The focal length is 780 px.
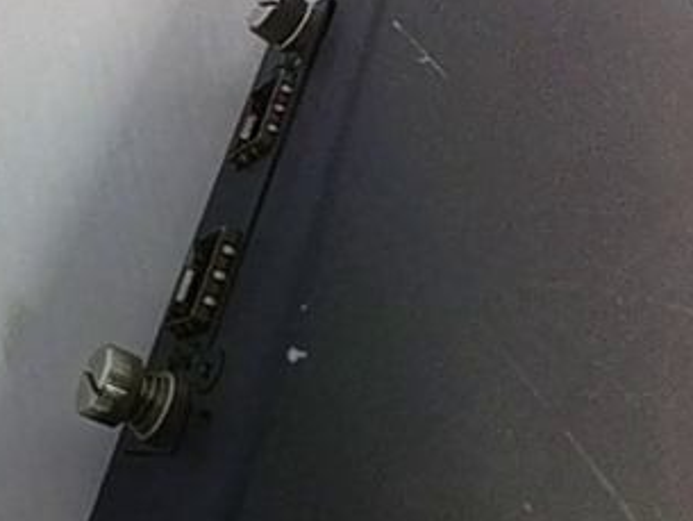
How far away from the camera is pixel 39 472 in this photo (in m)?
0.103

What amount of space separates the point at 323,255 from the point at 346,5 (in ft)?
0.143

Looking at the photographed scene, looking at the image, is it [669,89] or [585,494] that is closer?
[585,494]

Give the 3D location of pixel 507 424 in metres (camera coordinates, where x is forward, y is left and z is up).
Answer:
(0.102, -0.022, -0.021)

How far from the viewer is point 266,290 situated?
0.290ft

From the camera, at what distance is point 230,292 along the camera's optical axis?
0.311 feet

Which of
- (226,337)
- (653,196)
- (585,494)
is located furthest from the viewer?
(653,196)

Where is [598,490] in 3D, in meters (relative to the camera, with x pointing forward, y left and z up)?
(0.114, -0.041, -0.035)

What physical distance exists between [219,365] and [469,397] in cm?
3.2

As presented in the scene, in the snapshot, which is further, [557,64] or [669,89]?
[669,89]

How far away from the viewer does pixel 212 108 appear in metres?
0.135

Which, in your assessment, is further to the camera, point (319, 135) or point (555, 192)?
point (555, 192)

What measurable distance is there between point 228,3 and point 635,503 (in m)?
0.116

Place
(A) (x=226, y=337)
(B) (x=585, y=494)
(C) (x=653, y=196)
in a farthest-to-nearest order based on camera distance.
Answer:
1. (C) (x=653, y=196)
2. (B) (x=585, y=494)
3. (A) (x=226, y=337)

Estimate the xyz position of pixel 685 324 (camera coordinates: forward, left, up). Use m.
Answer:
(0.141, -0.066, -0.011)

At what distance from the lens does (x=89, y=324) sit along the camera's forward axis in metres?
0.113

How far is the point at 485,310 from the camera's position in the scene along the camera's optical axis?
0.102 metres

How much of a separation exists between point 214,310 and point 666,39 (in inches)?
4.89

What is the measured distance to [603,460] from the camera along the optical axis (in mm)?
116

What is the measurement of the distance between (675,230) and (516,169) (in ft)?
0.169

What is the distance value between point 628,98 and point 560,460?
0.072m

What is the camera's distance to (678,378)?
0.444 ft

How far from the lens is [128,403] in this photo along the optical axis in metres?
0.091
